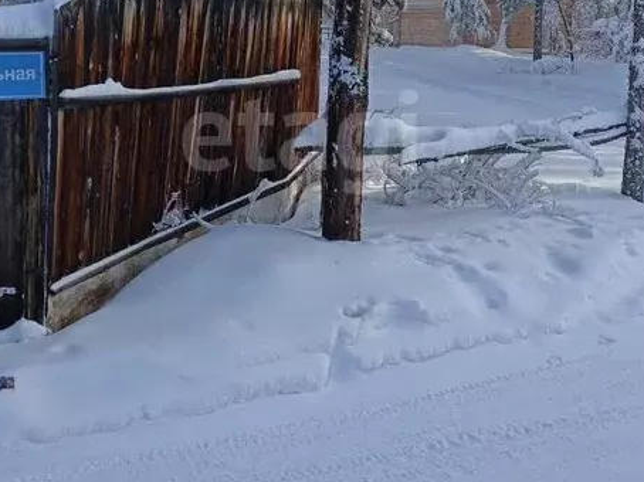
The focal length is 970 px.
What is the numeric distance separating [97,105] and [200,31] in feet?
4.67

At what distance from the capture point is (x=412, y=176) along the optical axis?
8285 mm

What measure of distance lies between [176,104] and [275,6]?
2029 millimetres

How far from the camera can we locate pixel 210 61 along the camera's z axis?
22.7 feet

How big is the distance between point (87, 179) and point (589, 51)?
38.3 m

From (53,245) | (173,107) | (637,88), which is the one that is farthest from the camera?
(637,88)

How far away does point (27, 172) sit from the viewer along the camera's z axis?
5.09m

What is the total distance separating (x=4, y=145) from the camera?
5.04 meters

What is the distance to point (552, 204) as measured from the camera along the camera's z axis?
311 inches

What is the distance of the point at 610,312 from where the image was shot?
6067 millimetres

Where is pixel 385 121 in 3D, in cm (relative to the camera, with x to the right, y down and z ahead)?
(48, -93, 743)

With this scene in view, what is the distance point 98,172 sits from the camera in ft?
18.4

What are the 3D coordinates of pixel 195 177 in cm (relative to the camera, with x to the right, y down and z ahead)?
(-90, -45, 687)

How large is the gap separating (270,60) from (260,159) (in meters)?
0.85

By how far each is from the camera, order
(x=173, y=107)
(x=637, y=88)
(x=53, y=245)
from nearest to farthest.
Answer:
(x=53, y=245)
(x=173, y=107)
(x=637, y=88)

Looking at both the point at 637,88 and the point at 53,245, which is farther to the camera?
the point at 637,88

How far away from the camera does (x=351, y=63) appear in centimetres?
654

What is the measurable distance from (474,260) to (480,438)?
2.18m

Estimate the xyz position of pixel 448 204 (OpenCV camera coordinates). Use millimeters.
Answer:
(1051, -312, 8112)

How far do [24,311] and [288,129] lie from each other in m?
4.06

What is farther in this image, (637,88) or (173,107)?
(637,88)

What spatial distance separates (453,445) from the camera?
4300 mm
